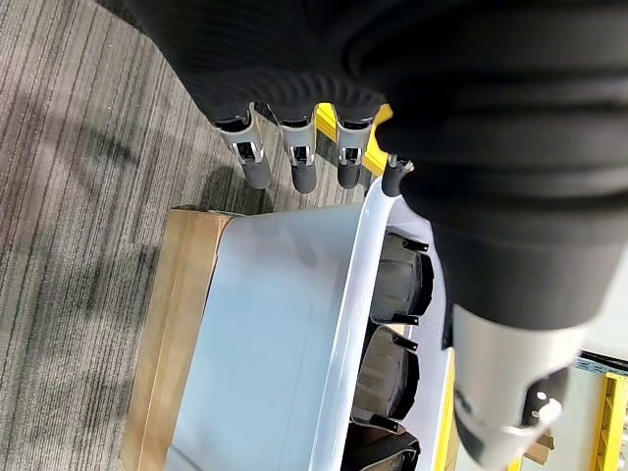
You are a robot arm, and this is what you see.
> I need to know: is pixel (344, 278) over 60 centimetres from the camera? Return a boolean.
false
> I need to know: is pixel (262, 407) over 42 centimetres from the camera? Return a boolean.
false
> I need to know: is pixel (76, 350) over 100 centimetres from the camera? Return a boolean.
false
